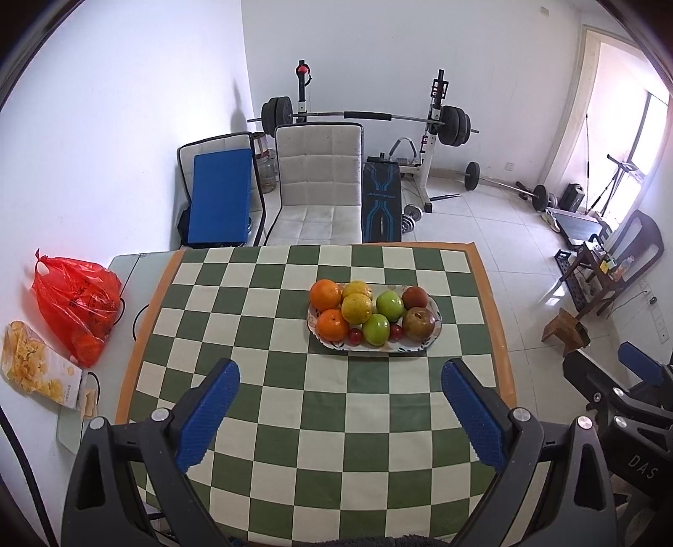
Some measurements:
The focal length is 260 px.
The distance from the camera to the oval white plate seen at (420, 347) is forty-six centimetres.
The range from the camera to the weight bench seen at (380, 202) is one hundred sixty-five centimetres.
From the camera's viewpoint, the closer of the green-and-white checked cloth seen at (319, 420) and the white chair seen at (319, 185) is the green-and-white checked cloth.
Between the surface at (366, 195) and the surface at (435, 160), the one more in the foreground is the surface at (366, 195).
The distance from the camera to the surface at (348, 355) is forty-eight centimetres.
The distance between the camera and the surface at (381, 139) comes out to one hundred ninety-three centimetres.
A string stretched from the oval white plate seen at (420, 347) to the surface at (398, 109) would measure two hundred one centimetres.
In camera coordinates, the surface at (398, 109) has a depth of one hundred seventy centimetres.
